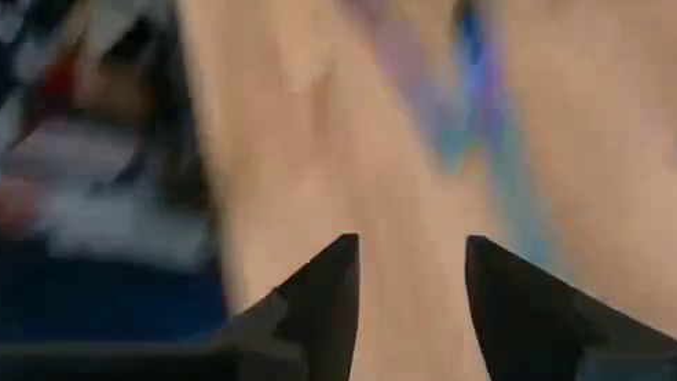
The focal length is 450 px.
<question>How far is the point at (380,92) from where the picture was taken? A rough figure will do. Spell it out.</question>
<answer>Twenty-nine centimetres.</answer>
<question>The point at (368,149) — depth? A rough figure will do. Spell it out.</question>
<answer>Twenty-nine centimetres.</answer>
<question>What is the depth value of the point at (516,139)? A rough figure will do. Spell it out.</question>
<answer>Twenty-three centimetres.</answer>
